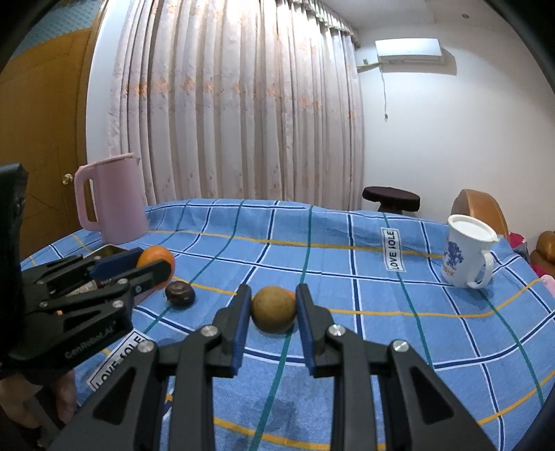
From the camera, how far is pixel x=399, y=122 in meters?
Roughly 1.83 metres
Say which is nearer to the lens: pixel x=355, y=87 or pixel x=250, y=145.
Pixel x=250, y=145
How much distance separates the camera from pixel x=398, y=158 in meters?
Roughly 2.01 metres
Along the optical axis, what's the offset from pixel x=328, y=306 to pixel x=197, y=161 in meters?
Roughly 0.86 metres
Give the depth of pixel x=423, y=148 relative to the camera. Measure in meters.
Roughly 1.76 metres
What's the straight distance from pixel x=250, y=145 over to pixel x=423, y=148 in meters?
Roughly 1.91 metres
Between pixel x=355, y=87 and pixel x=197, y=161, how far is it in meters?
Roughly 2.03 metres
